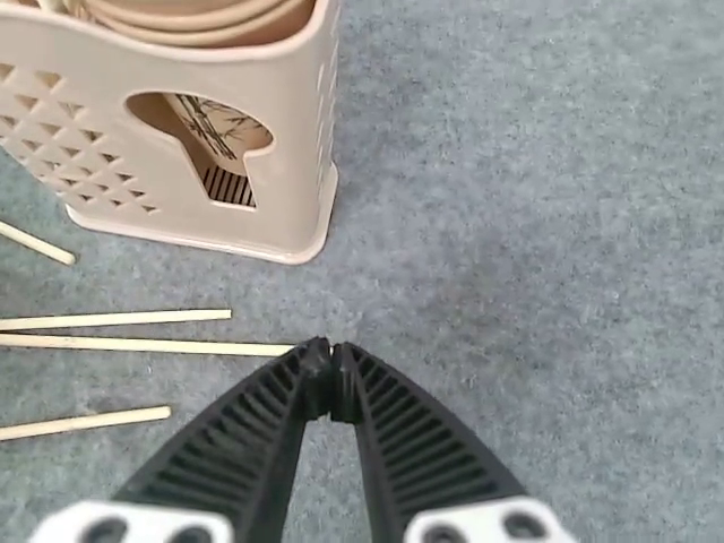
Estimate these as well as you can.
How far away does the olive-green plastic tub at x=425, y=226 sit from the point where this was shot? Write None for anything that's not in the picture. None
How do point x=92, y=460 and point x=192, y=67 compare, which is closer to the camera? Point x=192, y=67
loose chopstick visible? Yes
What's the camera depth reading for point x=427, y=499? 3.2 inches
